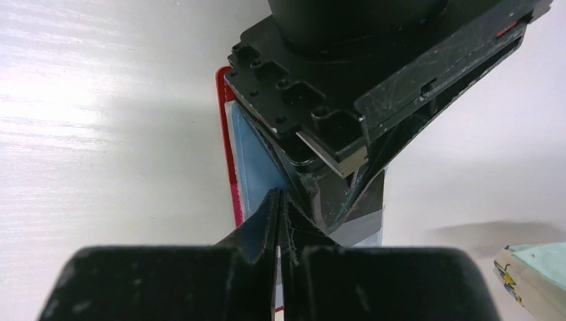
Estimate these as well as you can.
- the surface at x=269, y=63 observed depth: 10.1cm
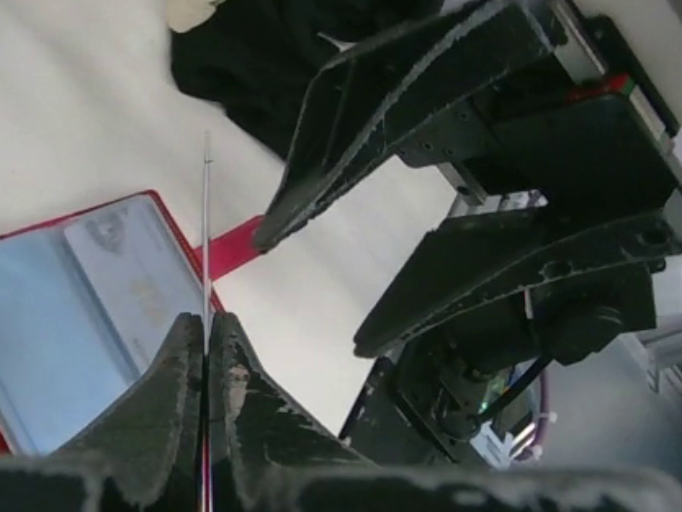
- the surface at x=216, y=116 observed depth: 45.6cm
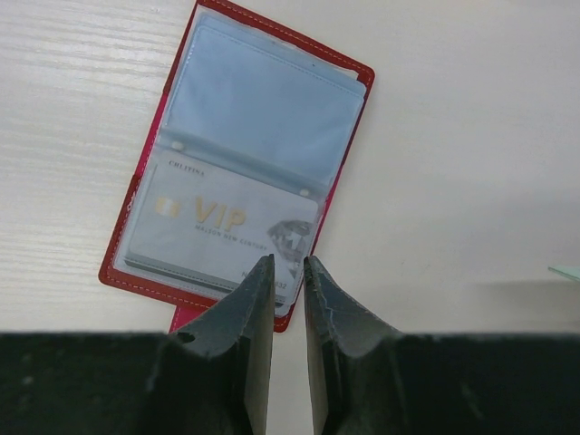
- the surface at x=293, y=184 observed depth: 21.0cm
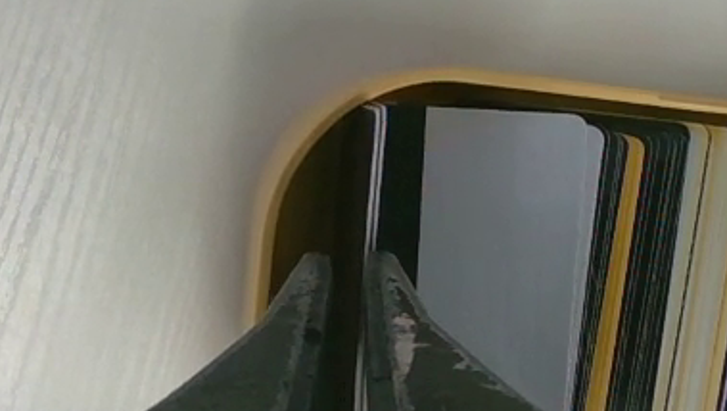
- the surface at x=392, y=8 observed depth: 20.5cm
